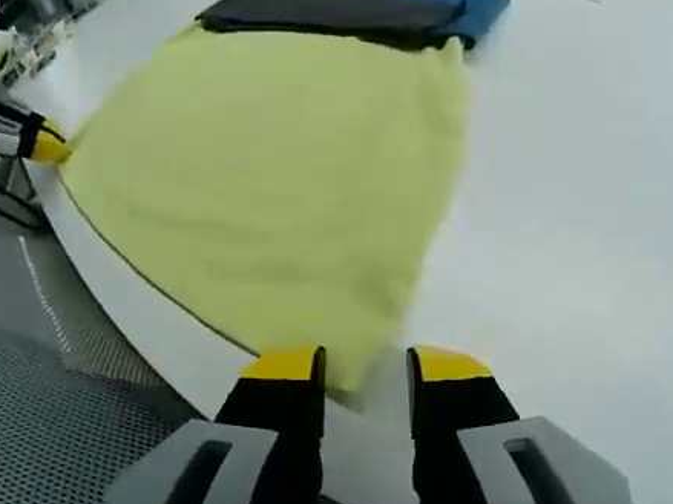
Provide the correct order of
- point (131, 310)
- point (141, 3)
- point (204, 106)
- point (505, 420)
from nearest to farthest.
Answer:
point (505, 420) < point (131, 310) < point (204, 106) < point (141, 3)

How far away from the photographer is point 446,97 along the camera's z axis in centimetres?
17.4

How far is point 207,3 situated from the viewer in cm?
35.7

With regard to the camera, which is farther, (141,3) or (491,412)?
(141,3)

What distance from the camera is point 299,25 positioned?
0.25 meters

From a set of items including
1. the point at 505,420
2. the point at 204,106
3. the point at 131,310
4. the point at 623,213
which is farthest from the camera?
the point at 204,106

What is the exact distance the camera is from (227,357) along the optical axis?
137 millimetres

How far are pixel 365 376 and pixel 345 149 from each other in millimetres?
117

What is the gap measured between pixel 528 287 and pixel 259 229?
13.0 cm

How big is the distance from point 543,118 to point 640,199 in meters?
0.08

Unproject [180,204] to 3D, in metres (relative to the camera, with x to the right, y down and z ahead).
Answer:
(-0.095, -0.026, 0.179)

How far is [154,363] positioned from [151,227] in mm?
83

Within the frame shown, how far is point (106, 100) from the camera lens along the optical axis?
27.7 centimetres

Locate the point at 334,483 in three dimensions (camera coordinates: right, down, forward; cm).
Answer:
(-0.3, 9.4, 10.6)

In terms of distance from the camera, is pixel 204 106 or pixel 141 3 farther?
pixel 141 3

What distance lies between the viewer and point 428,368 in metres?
0.10

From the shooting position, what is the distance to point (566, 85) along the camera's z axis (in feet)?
0.55

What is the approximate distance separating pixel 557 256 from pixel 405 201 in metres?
0.08

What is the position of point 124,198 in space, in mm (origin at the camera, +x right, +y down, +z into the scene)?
(-152, -32, 194)

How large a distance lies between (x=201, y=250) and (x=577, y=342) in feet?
0.61

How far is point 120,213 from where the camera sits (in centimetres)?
18.9

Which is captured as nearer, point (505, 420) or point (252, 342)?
point (505, 420)

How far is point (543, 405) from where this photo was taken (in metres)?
0.10
